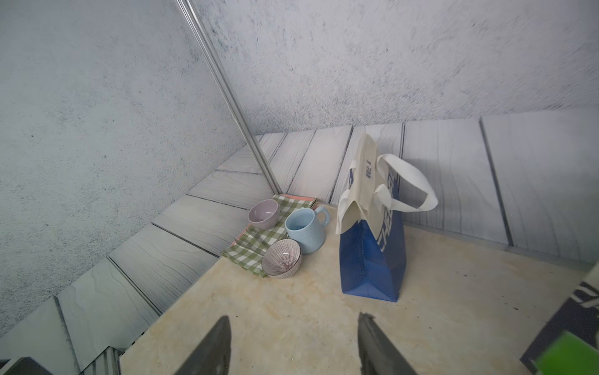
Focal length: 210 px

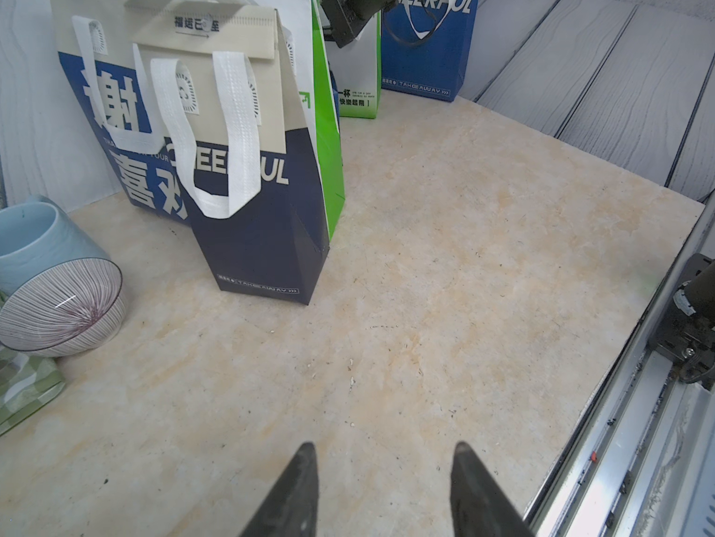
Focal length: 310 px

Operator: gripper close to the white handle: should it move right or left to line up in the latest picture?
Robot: left
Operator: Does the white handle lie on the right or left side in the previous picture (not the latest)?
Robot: right
